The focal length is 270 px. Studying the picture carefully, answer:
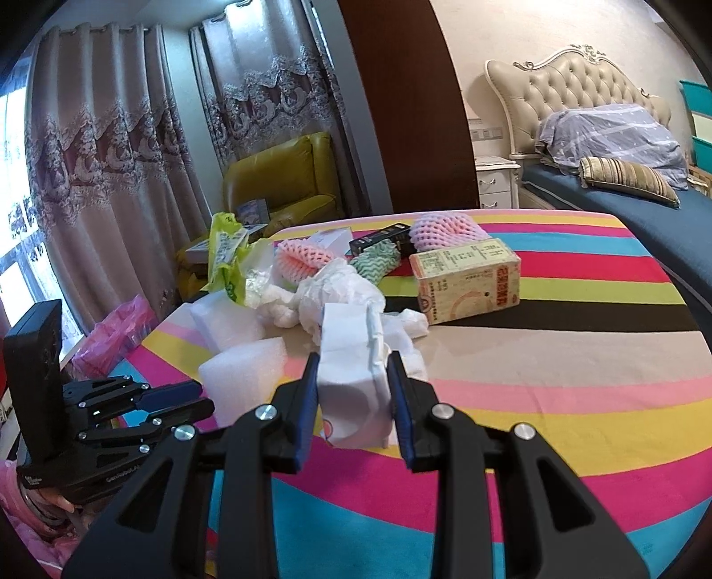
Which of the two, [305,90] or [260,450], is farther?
[305,90]

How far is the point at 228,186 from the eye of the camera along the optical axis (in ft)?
5.592

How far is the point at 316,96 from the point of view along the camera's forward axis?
149.8 centimetres

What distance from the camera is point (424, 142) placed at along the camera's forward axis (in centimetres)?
68.7

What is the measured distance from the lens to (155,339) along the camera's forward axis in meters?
0.390

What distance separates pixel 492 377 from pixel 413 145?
715mm

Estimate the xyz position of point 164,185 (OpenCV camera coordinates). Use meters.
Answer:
(-1.195, -0.677, 1.326)

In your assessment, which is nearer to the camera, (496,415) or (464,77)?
(496,415)

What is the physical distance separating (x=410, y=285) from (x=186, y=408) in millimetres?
262

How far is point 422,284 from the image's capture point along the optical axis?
0.230 metres

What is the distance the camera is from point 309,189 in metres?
1.567

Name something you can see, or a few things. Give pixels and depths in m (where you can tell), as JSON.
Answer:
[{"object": "black box", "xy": [378, 236], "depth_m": 0.364}, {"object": "cardboard box", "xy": [467, 281], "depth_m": 0.227}, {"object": "pink plastic bag", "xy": [111, 334]}]

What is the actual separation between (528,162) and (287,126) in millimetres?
1719

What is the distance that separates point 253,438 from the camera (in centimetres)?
6.4

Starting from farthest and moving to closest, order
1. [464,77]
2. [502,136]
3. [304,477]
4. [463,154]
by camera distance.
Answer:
[502,136]
[464,77]
[463,154]
[304,477]

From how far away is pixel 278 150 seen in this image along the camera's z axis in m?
1.541

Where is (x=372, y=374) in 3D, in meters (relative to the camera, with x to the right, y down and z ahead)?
(0.007, 0.031, 0.103)

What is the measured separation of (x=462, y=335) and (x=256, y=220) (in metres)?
1.509
